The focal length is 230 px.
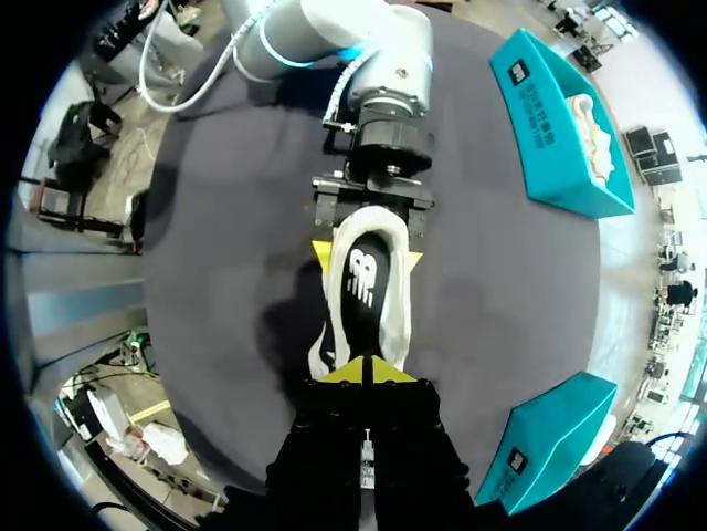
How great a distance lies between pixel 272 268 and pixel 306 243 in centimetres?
5.3

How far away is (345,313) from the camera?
250 millimetres

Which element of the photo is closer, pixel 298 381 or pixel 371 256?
pixel 371 256

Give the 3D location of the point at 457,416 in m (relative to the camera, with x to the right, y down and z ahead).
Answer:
(0.153, 0.247, 0.323)

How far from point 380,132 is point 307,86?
230 millimetres

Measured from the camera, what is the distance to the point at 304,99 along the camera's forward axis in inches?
10.46

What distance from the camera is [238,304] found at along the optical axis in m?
0.266

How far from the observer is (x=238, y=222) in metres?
0.262

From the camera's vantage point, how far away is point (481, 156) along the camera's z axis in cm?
31.2

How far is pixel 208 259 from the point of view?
25.6cm

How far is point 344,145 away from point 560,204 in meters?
0.401

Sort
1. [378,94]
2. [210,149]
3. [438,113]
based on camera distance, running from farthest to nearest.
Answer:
[438,113] > [210,149] > [378,94]

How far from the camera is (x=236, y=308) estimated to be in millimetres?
265

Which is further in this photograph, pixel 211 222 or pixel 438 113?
pixel 438 113

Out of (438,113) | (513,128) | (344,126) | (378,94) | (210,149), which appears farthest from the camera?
(513,128)

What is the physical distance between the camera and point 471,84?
0.307 metres

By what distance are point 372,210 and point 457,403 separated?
0.334 meters

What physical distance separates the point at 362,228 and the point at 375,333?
13.0 cm

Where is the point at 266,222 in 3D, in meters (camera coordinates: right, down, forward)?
(-0.128, -0.062, 0.268)

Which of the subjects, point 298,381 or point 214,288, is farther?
point 298,381

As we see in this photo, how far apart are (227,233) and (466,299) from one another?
34.2 centimetres

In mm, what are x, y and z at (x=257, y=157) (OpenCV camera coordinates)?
(-150, -155, 261)

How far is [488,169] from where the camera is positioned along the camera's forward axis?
31.4 centimetres
